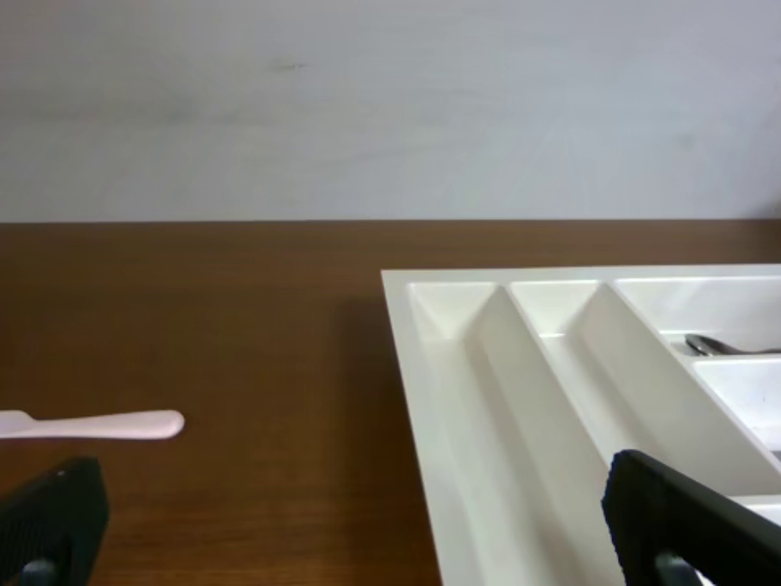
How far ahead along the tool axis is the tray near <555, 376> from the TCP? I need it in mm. 191
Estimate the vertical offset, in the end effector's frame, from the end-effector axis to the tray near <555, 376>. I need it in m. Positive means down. 0.111
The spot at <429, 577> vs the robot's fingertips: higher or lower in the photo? lower
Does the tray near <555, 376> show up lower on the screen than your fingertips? no
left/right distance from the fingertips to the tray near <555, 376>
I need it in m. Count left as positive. -0.117
